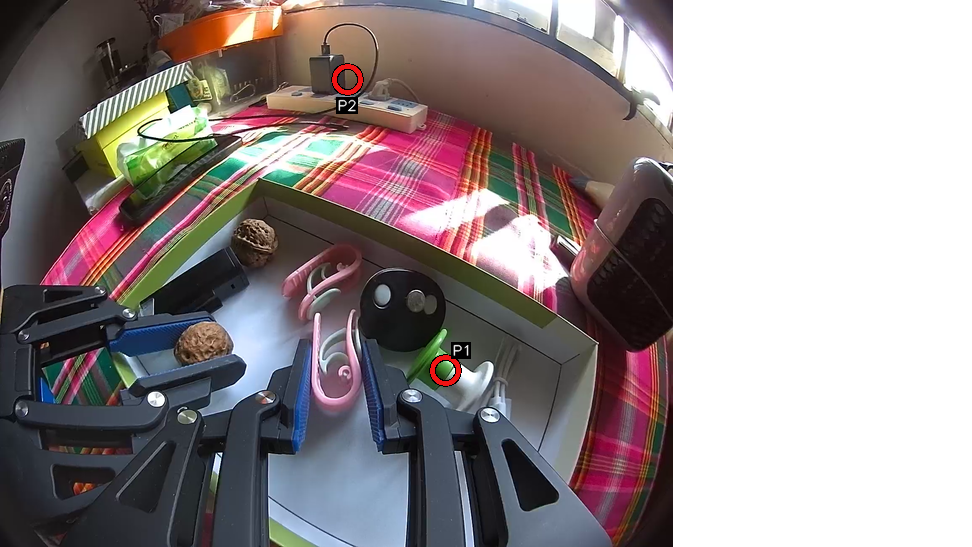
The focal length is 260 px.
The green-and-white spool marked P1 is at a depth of 9.6cm.
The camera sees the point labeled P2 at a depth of 39.3cm.
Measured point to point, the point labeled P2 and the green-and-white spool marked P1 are 52.6cm apart.
